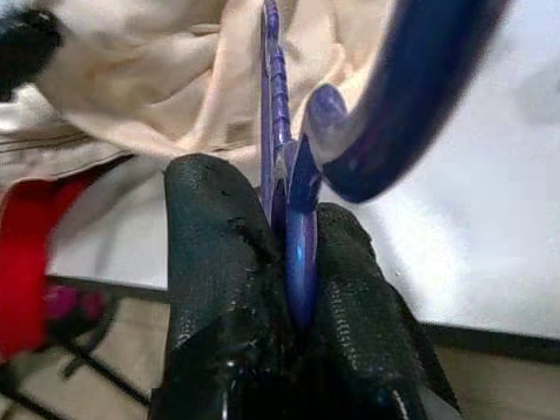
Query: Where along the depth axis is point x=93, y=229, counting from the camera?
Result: 12.6 inches
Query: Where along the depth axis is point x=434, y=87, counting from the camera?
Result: 2.3 inches
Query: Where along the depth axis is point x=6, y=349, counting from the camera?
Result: 12.7 inches
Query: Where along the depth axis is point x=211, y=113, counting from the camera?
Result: 8.5 inches
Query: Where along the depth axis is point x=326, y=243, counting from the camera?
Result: 2.8 inches
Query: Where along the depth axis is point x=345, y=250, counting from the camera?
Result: 2.7 inches
